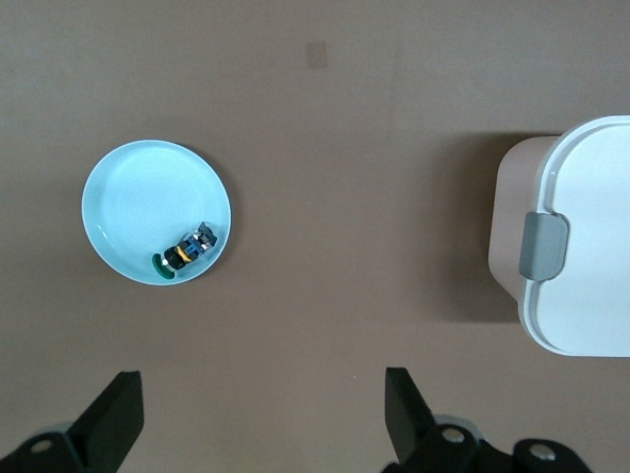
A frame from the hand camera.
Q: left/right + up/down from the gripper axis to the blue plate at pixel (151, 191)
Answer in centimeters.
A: Shift 17cm to the left and 7cm up.
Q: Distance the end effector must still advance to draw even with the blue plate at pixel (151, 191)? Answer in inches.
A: Still 14in.
